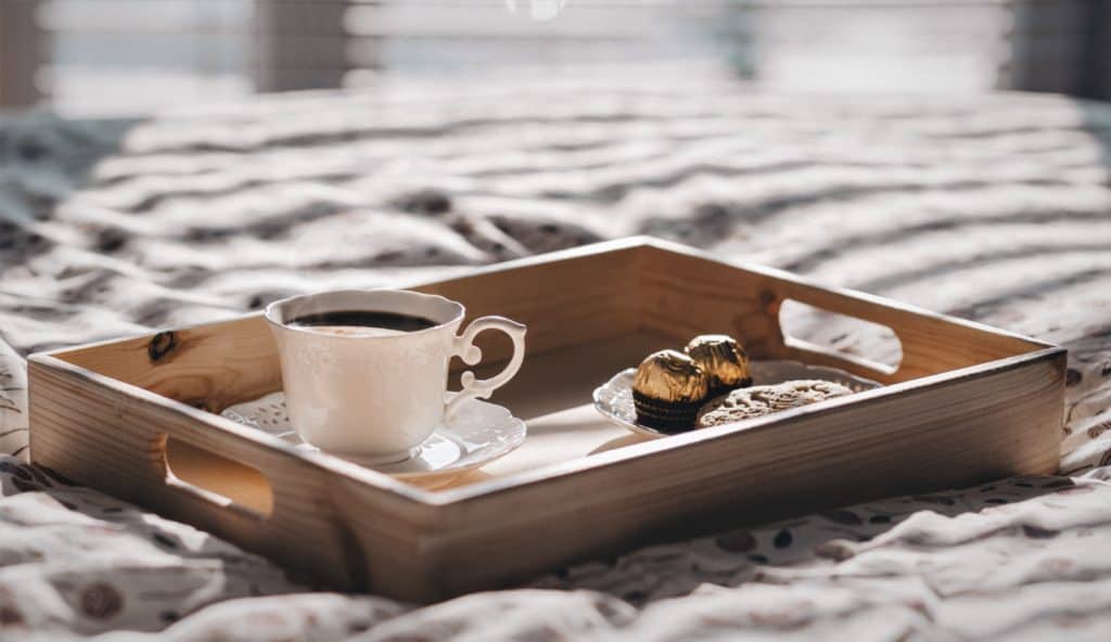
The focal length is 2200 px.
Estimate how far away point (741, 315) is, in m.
1.26
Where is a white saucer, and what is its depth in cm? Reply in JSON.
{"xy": [431, 457], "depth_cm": 101.1}
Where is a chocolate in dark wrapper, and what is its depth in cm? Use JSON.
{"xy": [668, 392], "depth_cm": 107.7}
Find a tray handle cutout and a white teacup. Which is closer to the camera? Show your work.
Tray handle cutout: at (840, 336), depth ≈ 129.4 cm
White teacup: at (379, 370), depth ≈ 98.6 cm
Comparison: 98.6 < 129.4
Closer to the camera: white teacup
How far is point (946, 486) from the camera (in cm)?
101.7
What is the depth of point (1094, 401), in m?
1.14
